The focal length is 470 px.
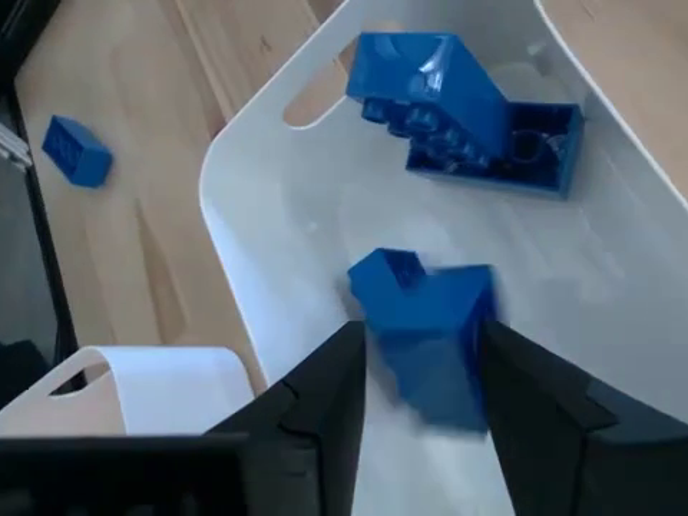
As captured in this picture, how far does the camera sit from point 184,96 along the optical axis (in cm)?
33.4

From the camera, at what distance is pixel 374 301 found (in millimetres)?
190

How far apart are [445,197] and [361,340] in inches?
5.17

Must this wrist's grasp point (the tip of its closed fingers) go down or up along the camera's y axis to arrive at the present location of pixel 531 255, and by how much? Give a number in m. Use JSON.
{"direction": "up", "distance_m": 0.020}

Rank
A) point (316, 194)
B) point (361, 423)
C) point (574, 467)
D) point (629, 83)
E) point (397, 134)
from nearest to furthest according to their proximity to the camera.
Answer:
point (574, 467), point (361, 423), point (397, 134), point (629, 83), point (316, 194)

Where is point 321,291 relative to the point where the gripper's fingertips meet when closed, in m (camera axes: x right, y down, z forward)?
(-0.029, -0.004, 0.106)

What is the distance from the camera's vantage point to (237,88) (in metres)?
0.302

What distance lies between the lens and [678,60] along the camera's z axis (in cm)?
16.4

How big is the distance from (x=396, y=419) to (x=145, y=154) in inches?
10.71

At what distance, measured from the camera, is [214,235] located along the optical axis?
18.2 centimetres

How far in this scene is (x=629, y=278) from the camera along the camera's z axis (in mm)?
166

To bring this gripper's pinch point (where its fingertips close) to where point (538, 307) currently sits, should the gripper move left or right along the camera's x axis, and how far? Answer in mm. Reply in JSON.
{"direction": "right", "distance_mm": 61}

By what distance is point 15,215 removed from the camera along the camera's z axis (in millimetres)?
471

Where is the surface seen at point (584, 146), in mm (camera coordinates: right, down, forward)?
(94, -44, 175)

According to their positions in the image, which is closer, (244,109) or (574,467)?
(574,467)

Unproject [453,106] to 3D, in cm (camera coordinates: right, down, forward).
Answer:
(3.1, -4.3, 13.0)

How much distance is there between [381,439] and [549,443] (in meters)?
0.140

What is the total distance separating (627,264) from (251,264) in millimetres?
145

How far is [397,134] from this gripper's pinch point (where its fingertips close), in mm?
73

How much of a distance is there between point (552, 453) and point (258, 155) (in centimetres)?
16.3

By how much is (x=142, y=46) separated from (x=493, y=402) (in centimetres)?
38.4

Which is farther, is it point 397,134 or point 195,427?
point 195,427

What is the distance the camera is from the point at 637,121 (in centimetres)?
17.0

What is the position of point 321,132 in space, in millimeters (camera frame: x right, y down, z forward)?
(-9, -54, 202)

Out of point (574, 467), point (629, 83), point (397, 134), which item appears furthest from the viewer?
point (629, 83)

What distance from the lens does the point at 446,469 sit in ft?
0.665

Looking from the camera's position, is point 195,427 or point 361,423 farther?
point 195,427
